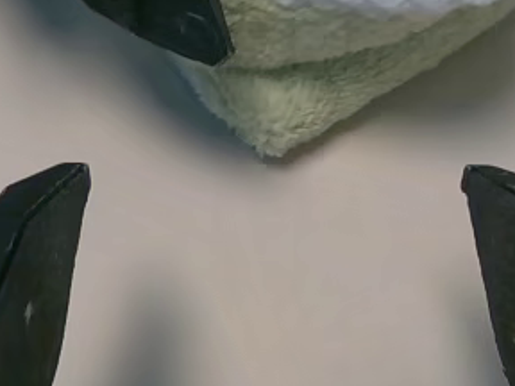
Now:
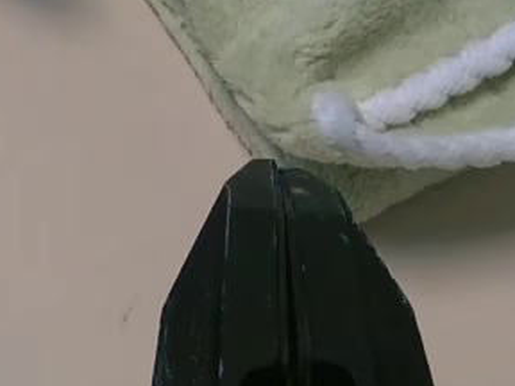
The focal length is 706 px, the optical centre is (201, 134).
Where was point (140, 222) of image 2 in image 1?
[55, 144]
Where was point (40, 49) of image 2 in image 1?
out of view
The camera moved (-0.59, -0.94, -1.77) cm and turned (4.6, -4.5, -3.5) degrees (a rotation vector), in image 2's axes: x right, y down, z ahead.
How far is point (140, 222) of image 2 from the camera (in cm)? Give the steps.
In image 1: (55, 144)
Lens distortion: small
Corrected for the turn = (55, 144) rotated by (-4.6, 4.5, 3.5) degrees = (110, 193)
Shift in x = 110 - 140 = -30 px
Pixels from centre = 110 - 201 = -91 px
Depth = (focal length * move right - pixels from centre * move ahead) / shift = (706 * (-0.59) - (-91) * (-1.77)) / (-30) = (-416.54 - 161.07) / (-30) = -577.61 / (-30) = 19.3 cm
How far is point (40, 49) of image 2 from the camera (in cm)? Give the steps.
In image 1: out of view, so can't triangulate
Depth by eye ~ 22.9 cm
